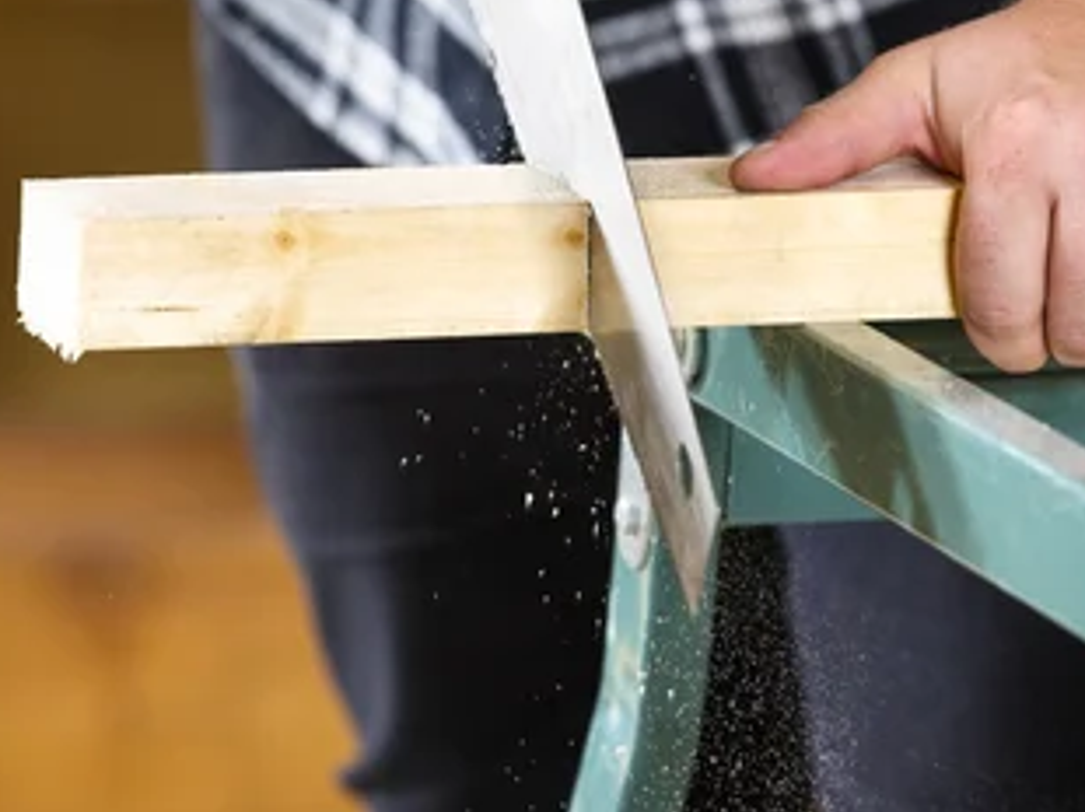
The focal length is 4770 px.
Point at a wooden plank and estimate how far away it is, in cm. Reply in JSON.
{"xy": [460, 257], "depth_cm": 123.2}
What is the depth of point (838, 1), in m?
1.607
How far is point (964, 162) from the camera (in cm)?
126.6
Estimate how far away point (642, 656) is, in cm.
135.8
